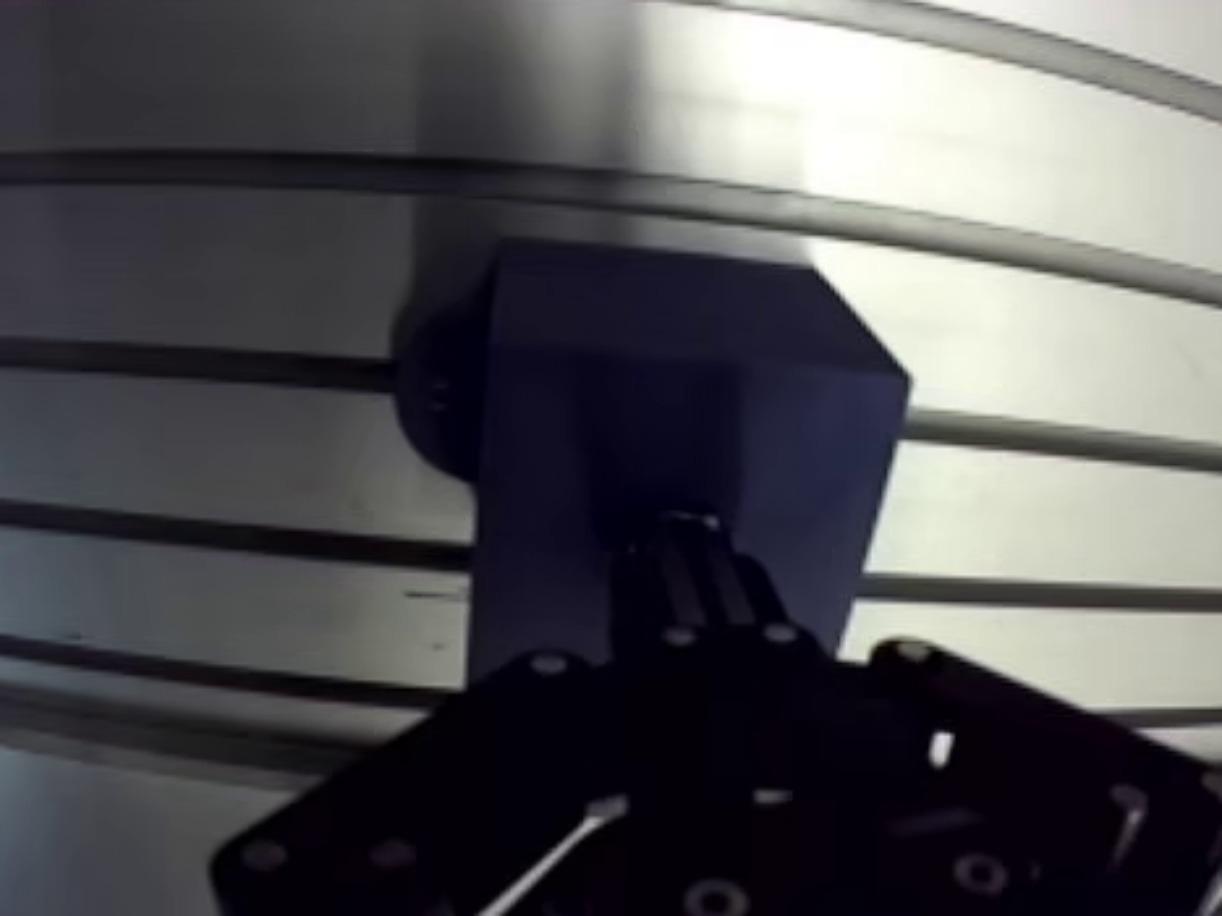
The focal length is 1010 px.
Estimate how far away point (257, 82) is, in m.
0.21
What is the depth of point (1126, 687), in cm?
28.2
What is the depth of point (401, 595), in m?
0.27
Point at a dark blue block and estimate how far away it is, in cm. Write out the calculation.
Position in the image: (697, 391)
Edges: (482, 456), (884, 485)
Size in pixels = sqrt((884 - 482)**2 + (485 - 456)**2) = 403 px
Real size ~ 7.3 cm
Distance = focal length * real size / size in pixels = 1010 * 7.3 / 403 = 18.3 cm
